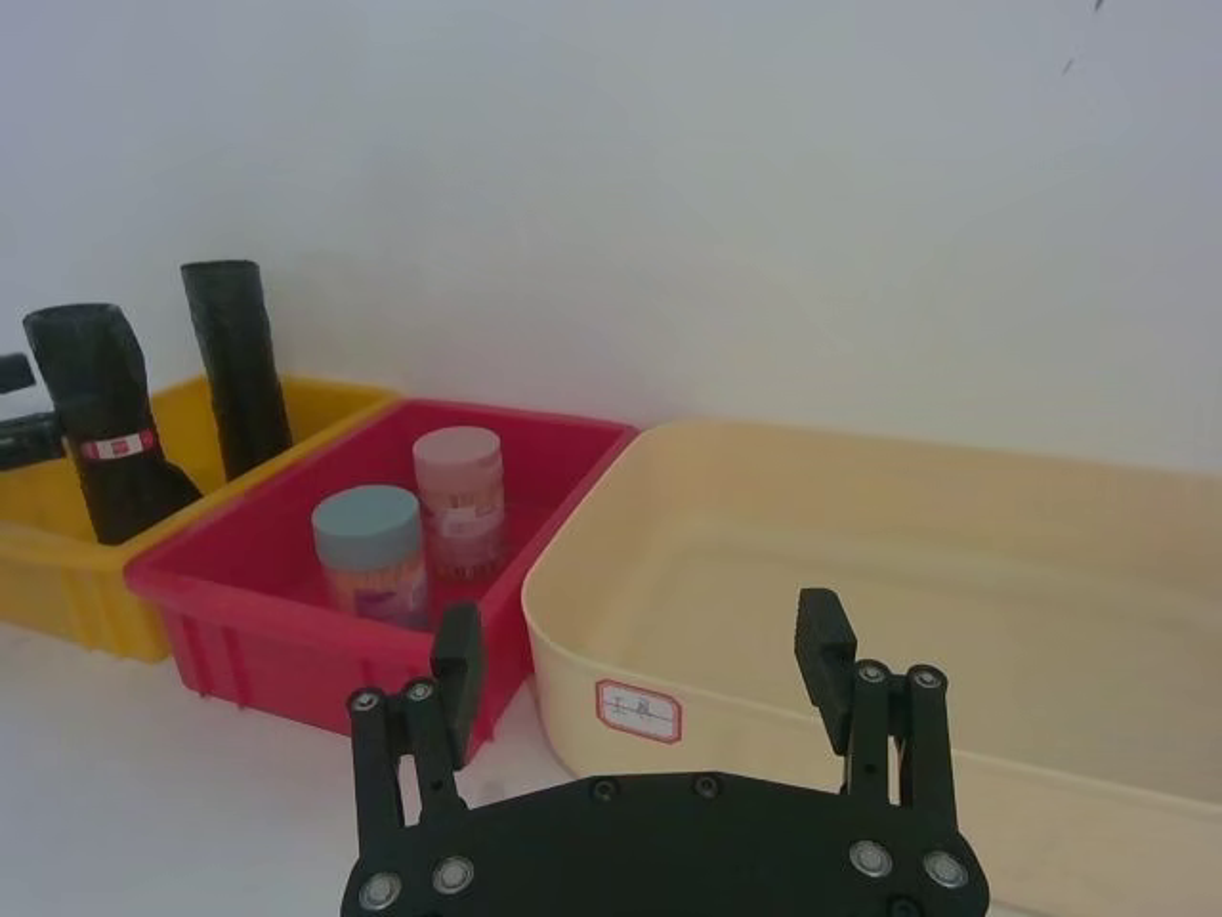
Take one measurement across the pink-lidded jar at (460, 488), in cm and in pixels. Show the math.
True span ≈ 8.7 cm
Endpoints: (454, 429), (470, 577)
Apparent span = √((470 − 454)² + (577 − 429)²) = 149 px
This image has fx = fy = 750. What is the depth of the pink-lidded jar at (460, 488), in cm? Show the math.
Distance = focal length × true span / apparent span = 750 × 8.7 / 149 = 43.8 cm
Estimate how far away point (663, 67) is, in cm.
41.0
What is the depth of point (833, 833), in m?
0.105
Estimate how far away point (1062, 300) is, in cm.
39.7
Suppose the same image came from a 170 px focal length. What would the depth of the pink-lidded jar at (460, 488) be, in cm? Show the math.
Distance = focal length × true span / apparent span = 170 × 8.7 / 149 = 9.9 cm
